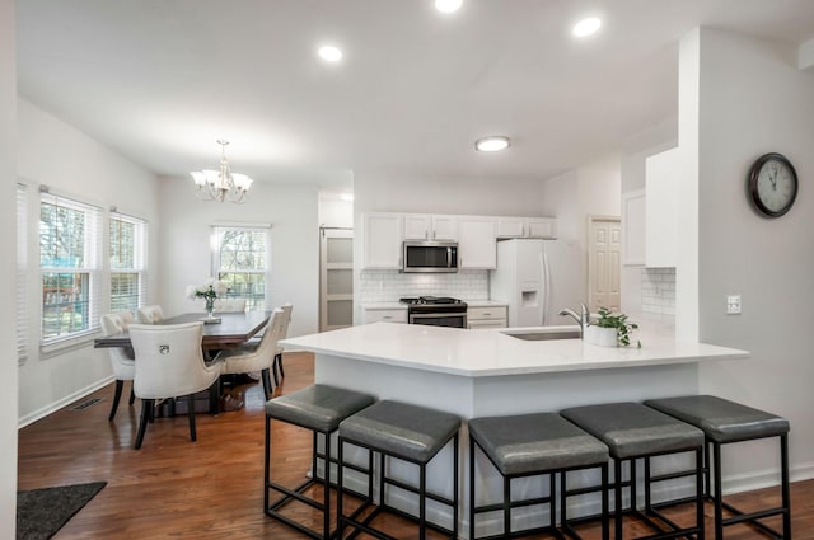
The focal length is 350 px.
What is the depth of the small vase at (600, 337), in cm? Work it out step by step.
Opposite edges: (582, 333), (618, 338)
Real size ≈ 20.1 cm
Size in pixels = sqrt((618 - 582)^2 + (338 - 333)^2) = 36 px
Distance = focal length * real size / size in pixels = 350 * 20.1 / 36 = 195.4 cm
